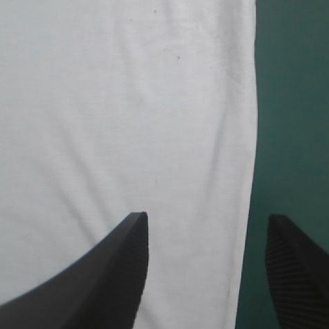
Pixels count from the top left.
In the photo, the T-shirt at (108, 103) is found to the left of the gripper.
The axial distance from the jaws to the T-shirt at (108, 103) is 22.4 centimeters.
